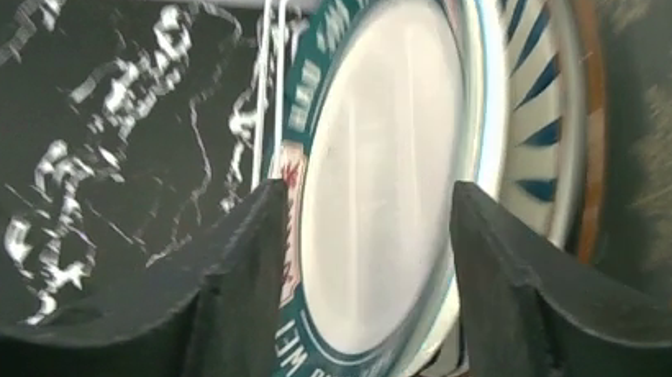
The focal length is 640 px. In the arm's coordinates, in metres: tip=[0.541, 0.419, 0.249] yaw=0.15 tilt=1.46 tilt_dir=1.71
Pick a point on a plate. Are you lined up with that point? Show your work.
Plate: at (392, 110)
Where the gripper would land if lowered vertically: (356, 333)
Offset right in the image ≈ 0.014 m
Offset up in the image ≈ 0.086 m
Image right, in the arm's axes = (cos(yaw), sin(yaw)) = (cos(0.15), sin(0.15)) = (0.989, 0.149)
Image up, in the arm's axes = (-sin(yaw), cos(yaw)) = (-0.149, 0.989)
Move = offset right × image right + offset up × image up = 0.014 × (0.989, 0.149) + 0.086 × (-0.149, 0.989) = (0.001, 0.087) m
Target = tip + move = (0.541, 0.419) + (0.001, 0.087) = (0.542, 0.506) m
Distance to move = √(0.001² + 0.087²) = 0.087 m
Lined up (within 0.02 m)? 0.087 ≥ 0.02, so no
